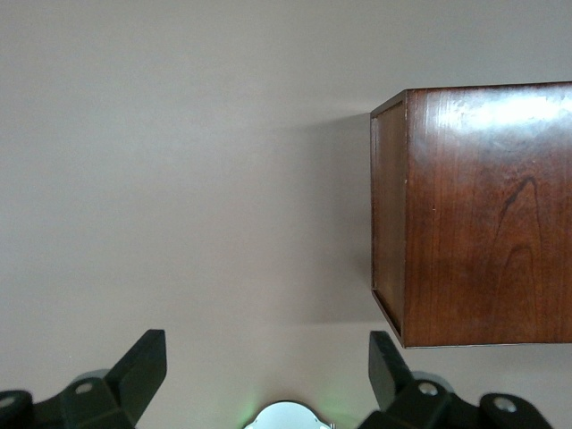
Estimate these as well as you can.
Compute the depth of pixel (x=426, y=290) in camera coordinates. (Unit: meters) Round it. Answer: 0.46 m
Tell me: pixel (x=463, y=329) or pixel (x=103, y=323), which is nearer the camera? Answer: pixel (x=463, y=329)
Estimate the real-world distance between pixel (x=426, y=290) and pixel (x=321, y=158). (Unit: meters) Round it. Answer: 0.31 m
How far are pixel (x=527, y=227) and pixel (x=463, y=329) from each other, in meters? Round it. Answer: 0.16 m
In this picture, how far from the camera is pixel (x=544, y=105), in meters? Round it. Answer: 0.42 m
